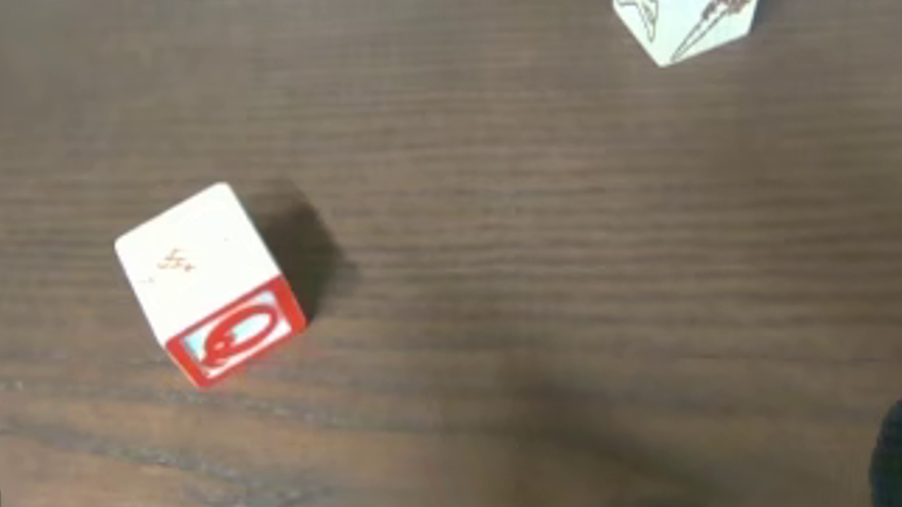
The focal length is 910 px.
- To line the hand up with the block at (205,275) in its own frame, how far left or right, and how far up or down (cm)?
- It's 4.8 cm left and 4.2 cm down in the gripper's frame.
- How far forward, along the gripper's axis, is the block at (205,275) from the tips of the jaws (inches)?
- Estimated 4.0 in.
